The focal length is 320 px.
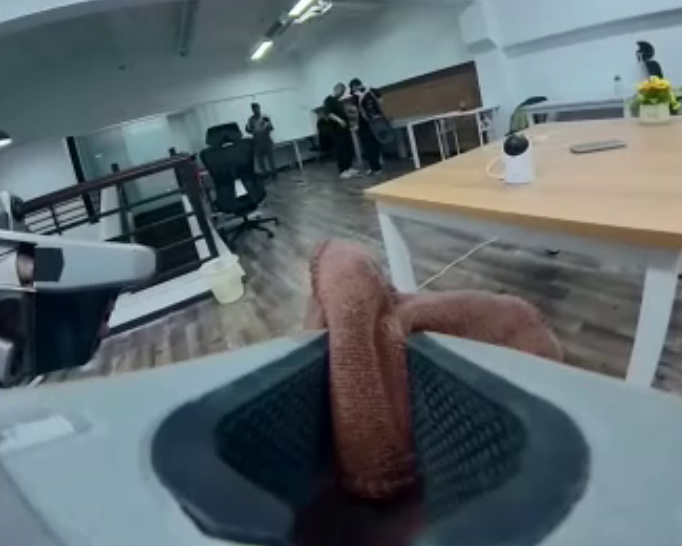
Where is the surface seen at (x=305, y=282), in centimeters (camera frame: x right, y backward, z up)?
(-23.5, -215.7, -6.5)

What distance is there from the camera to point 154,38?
413.5 centimetres

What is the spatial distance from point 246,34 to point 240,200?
3.896 m

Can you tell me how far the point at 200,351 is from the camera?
1699 millimetres

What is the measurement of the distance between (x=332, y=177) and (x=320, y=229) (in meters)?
2.415

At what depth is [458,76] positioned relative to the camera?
3572 mm

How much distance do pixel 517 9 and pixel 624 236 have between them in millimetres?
3818

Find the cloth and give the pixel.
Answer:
[366, 360]

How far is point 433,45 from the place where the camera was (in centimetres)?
364.2

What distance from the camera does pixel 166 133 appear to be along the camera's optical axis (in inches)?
189.28

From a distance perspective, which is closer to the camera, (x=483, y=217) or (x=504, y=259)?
(x=483, y=217)

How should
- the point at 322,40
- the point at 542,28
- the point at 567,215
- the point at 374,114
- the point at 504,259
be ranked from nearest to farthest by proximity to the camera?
1. the point at 567,215
2. the point at 504,259
3. the point at 542,28
4. the point at 374,114
5. the point at 322,40

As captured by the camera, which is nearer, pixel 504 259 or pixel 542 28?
pixel 504 259

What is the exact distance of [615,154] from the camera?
621mm

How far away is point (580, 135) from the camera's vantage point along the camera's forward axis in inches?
35.40

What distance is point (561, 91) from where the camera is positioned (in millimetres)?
2622

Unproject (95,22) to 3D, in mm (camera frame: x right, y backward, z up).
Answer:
(-4210, -3453, 3648)

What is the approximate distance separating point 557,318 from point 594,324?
0.160 metres
